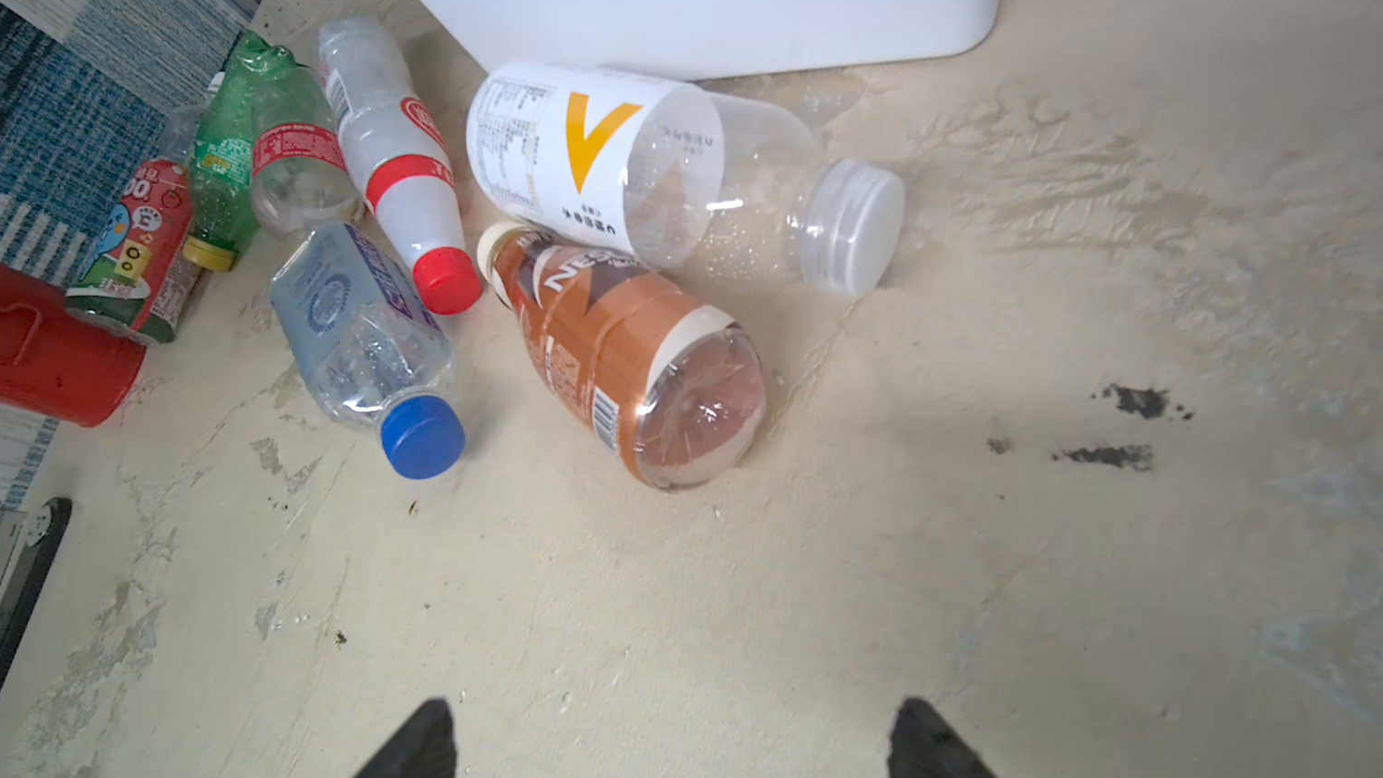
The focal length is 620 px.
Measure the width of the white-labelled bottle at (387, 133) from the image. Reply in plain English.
I'd say 2 in.
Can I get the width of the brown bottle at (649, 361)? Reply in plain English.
It measures about 2 in.
